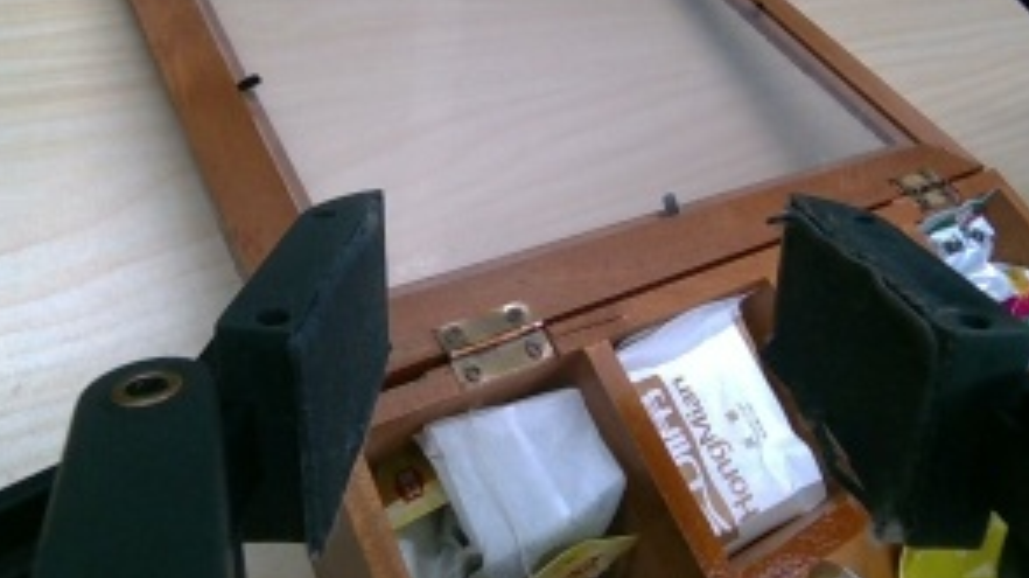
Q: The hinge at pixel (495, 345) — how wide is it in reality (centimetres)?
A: 1.4 centimetres
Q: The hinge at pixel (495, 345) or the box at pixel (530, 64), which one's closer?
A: The hinge
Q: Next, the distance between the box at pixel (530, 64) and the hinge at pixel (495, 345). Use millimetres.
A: 158 millimetres
